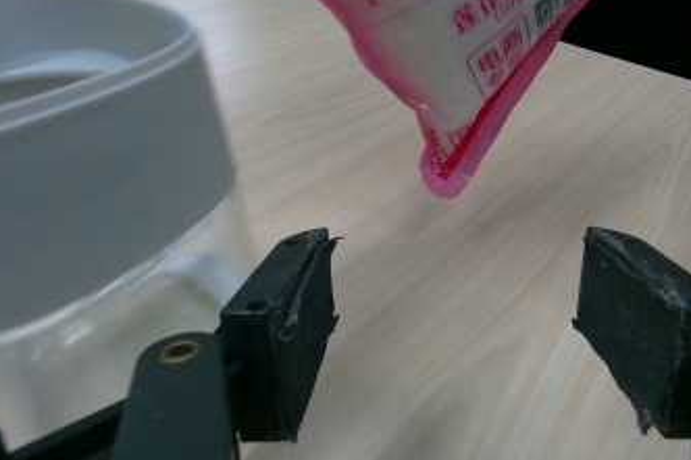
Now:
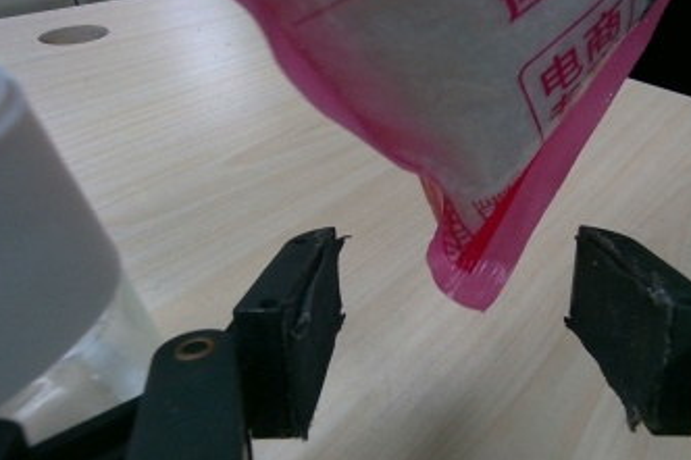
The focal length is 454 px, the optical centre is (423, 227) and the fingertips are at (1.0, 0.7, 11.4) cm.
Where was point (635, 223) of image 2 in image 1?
[615, 175]
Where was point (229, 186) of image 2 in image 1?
[261, 145]
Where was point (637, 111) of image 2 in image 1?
[622, 85]
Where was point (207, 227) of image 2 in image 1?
[246, 177]
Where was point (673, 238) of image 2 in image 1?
[646, 189]
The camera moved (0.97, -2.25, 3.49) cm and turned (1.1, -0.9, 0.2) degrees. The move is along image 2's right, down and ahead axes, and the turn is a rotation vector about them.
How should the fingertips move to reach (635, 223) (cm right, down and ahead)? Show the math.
Same point in image 1: (615, 175)
Lens distortion: small
With the camera's turn undone = (615, 175) rotated by (-1.1, 0.9, -0.2) degrees = (623, 183)
Shift in y = 183 - 223 = -40 px
Pixels from centre = 183 - 227 = -44 px
Depth = (focal length * move down - pixels from centre * move ahead) / shift = (454 * (-2.25) - (-44) * 3.49) / (-40) = (-1021.5 - (-153.56)) / (-40) = -867.94 / (-40) = 21.7 cm
Right of the camera = (x - centre x) * depth / focal length = (635 - 423) * 21.7 / 454 = 10.1 cm
Down from the camera = (y - centre y) * depth / focal length = (223 - 227) * 21.7 / 454 = -0.2 cm
Offset = (right, down, depth) - fingertips = (10.1, -0.2, 21.7) - (1.0, 0.7, 11.4) = (9.1, -0.9, 10.3) cm
Would the fingertips close on that exact spot? no
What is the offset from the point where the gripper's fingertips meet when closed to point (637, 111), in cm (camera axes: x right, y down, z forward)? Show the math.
Same point in image 1: (622, 85)
Lens distortion: small
With the camera's turn undone = (622, 85) rotated by (-1.1, 0.9, -0.2) degrees = (629, 93)
Shift in y = 93 - 111 = -18 px
Pixels from centre = 93 - 227 = -134 px
Depth = (focal length * move down - pixels from centre * move ahead) / shift = (454 * (-2.25) - (-134) * 3.49) / (-18) = (-1021.5 - (-467.66)) / (-18) = -553.84 / (-18) = 30.8 cm
Right of the camera ~ 14.7 cm
Down from the camera ~ -7.9 cm
Offset = (right, down, depth) - fingertips = (14.7, -7.9, 30.8) - (1.0, 0.7, 11.4) = (13.7, -8.6, 19.4) cm
Would the fingertips close on that exact spot? no
